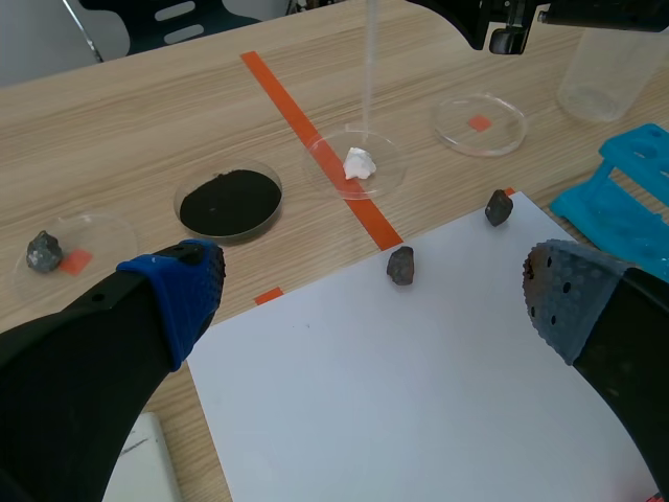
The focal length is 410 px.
What's nearer the camera in this picture, the spot at pixel (582, 98) or the spot at pixel (281, 321)?

The spot at pixel (281, 321).

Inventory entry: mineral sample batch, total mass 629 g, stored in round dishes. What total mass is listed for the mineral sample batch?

629 g

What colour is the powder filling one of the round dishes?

Black

Can you estimate how far the spot at pixel (345, 141) is from the white mineral at (361, 163)?

5.0 cm.

Of the two, the spot at pixel (459, 349) and the white mineral at (361, 163), which is closest to the camera?

The spot at pixel (459, 349).

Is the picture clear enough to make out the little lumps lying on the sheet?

Yes, the lumps are reasonably clear, though the image is slightly soft.

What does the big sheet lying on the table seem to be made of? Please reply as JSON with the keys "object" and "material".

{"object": "sheet", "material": "paper"}

